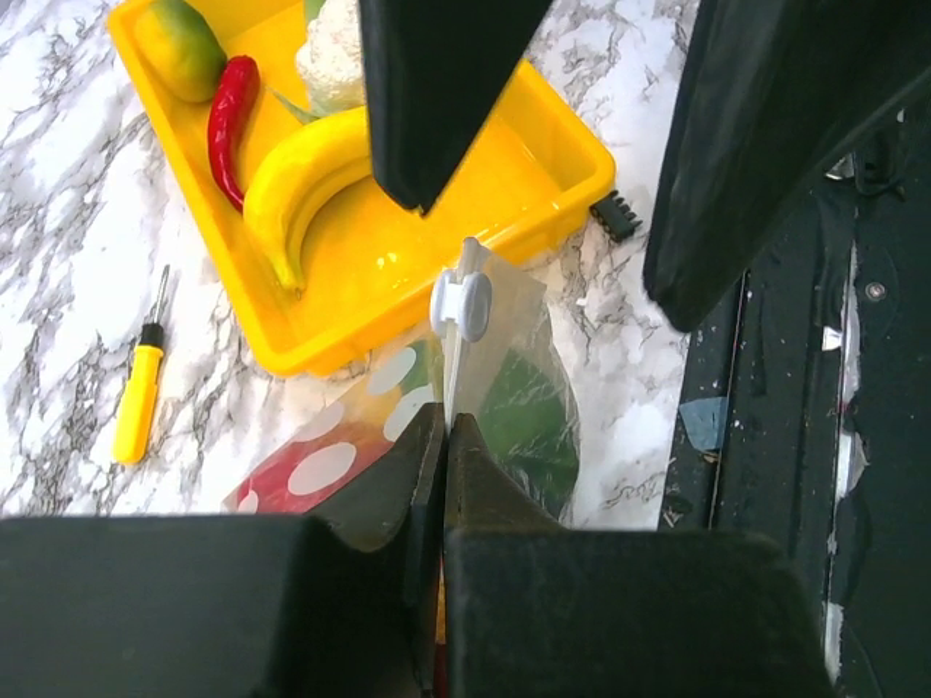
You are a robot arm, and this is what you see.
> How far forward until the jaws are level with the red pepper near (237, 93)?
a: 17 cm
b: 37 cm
b
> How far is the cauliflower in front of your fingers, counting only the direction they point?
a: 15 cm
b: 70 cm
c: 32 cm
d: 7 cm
c
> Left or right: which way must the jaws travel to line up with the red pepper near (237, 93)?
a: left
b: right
a
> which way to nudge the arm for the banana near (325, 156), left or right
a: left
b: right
a
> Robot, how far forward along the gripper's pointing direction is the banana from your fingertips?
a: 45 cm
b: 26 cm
b
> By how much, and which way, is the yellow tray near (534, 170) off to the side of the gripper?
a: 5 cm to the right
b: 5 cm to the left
a
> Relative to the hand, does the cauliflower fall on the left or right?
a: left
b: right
a
